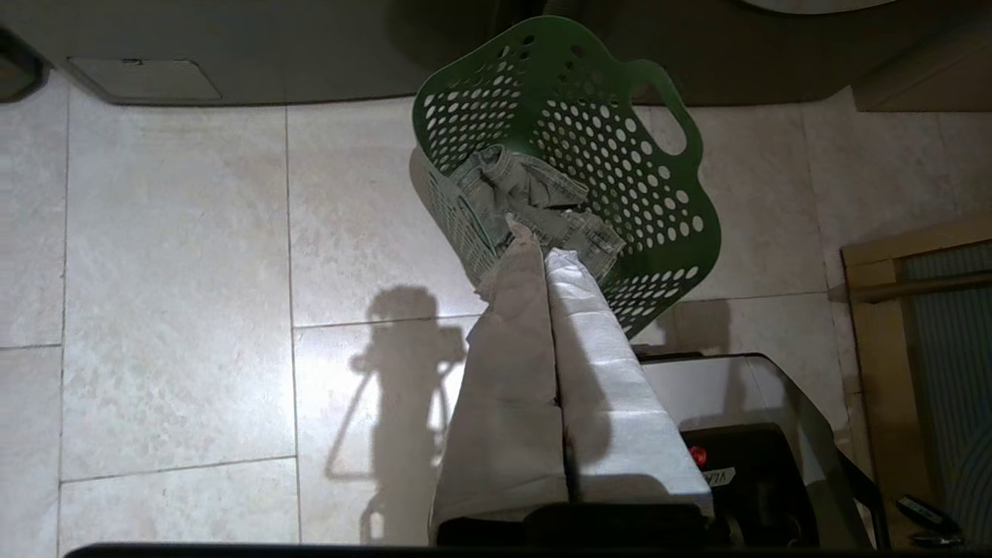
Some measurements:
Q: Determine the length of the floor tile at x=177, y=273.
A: close to 57 cm
